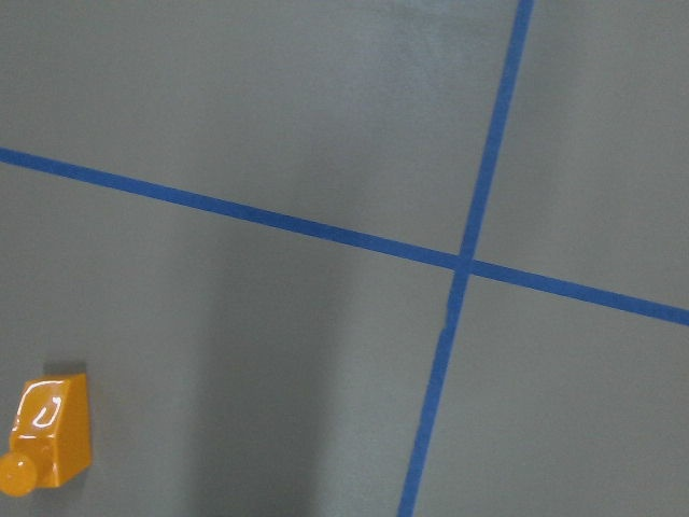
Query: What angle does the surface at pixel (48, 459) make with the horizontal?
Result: about 23°
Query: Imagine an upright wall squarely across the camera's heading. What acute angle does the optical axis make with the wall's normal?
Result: about 87°
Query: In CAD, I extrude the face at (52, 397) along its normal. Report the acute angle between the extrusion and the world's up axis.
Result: about 31°
